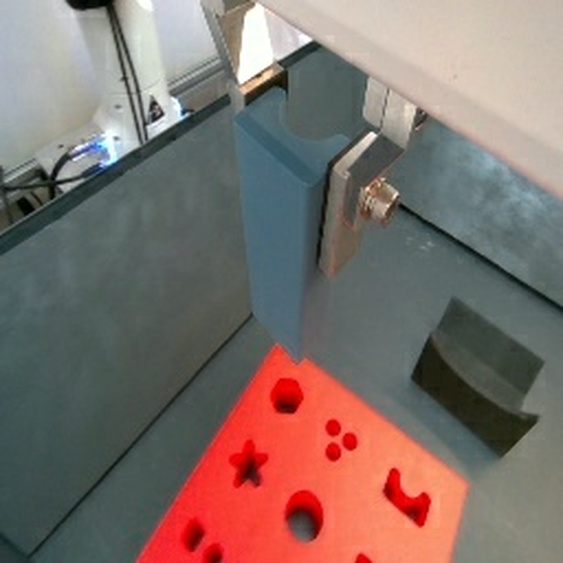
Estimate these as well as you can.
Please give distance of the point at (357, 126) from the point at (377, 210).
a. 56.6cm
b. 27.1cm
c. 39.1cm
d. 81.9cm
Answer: a. 56.6cm
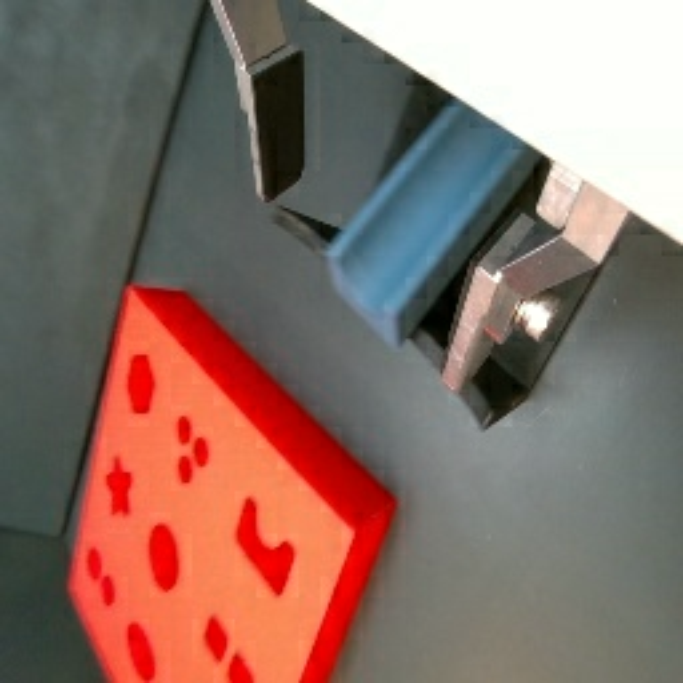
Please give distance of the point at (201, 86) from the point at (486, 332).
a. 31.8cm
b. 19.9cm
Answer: a. 31.8cm
